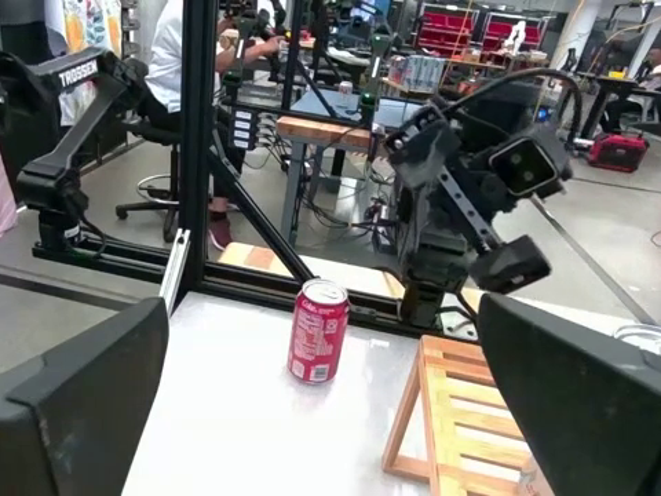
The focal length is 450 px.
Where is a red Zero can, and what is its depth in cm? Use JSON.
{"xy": [322, 301], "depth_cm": 51.7}
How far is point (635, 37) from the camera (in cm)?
465.2
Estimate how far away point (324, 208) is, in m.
3.147
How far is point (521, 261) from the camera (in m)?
0.379
